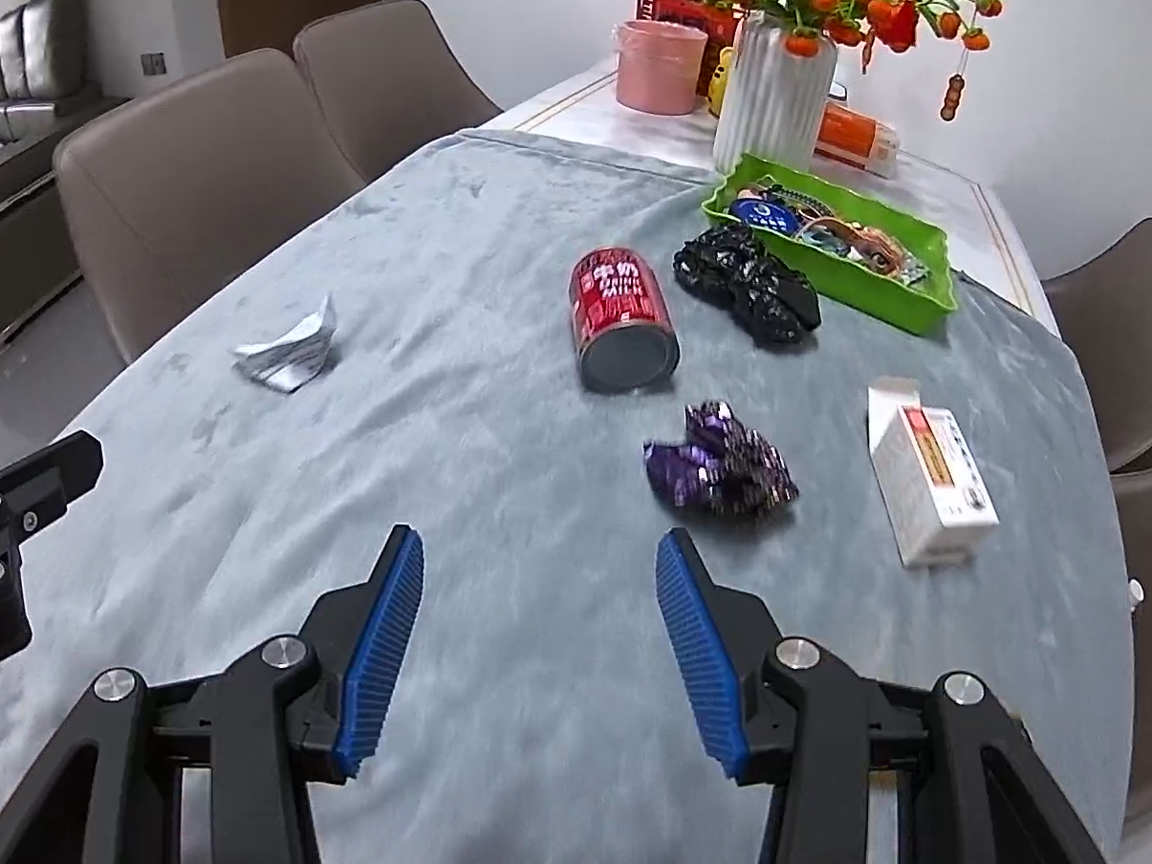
A string stretched from the green tray at (911,312) to the purple wrapper at (717,464) would measure 28 cm.
Looking at the round red can and the white ribbed vase, the one further back is the white ribbed vase.
The distance between the lens and the soft grey cloth at (443,374) is 38 cm.
Between the long table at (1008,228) and the green tray, the one lying at greater depth is the long table.
